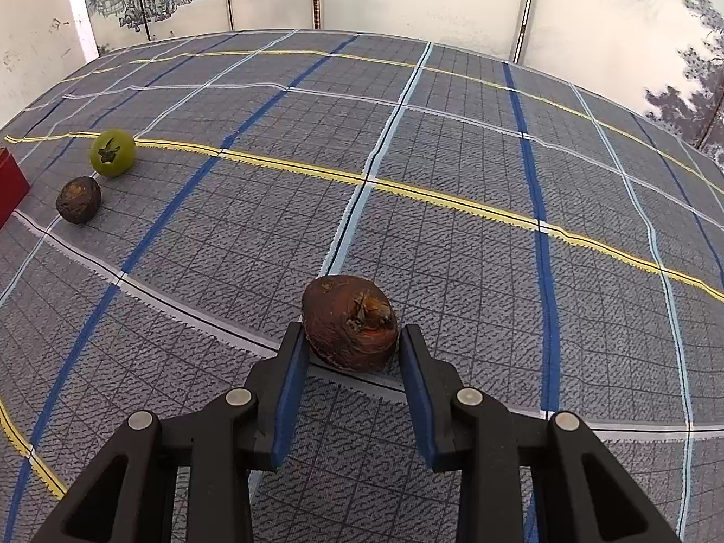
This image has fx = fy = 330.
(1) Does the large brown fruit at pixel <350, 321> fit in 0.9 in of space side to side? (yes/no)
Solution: no
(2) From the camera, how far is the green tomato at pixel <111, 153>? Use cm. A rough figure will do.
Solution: 18 cm
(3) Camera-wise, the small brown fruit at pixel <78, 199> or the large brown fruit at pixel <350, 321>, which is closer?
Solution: the large brown fruit
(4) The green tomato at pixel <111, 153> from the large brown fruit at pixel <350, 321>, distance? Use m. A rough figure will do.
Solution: 0.21 m
